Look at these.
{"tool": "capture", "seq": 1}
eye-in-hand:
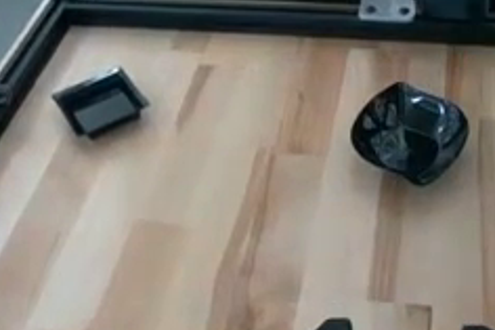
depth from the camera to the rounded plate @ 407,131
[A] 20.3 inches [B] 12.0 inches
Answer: [A] 20.3 inches
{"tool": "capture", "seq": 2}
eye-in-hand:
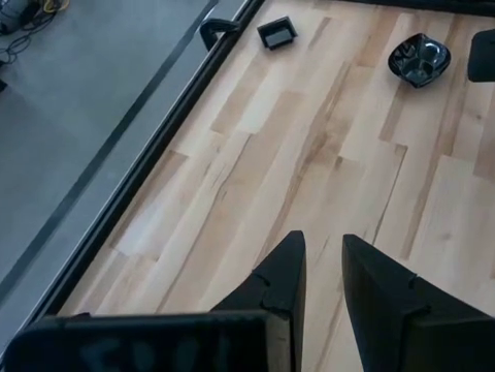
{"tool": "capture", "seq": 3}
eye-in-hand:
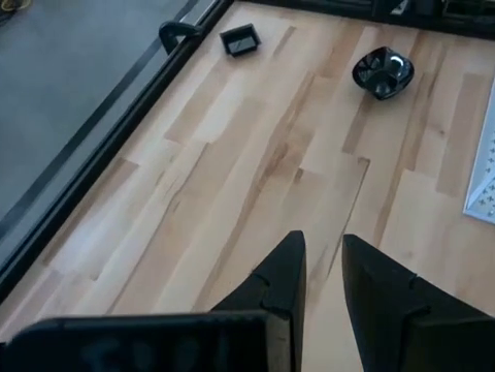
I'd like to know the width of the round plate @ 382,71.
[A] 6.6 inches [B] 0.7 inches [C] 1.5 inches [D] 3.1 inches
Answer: [D] 3.1 inches
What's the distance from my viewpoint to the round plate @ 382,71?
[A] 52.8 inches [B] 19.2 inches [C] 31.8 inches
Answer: [B] 19.2 inches
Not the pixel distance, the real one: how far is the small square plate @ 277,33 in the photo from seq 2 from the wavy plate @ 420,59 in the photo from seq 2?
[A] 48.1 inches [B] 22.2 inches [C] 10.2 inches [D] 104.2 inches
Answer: [C] 10.2 inches
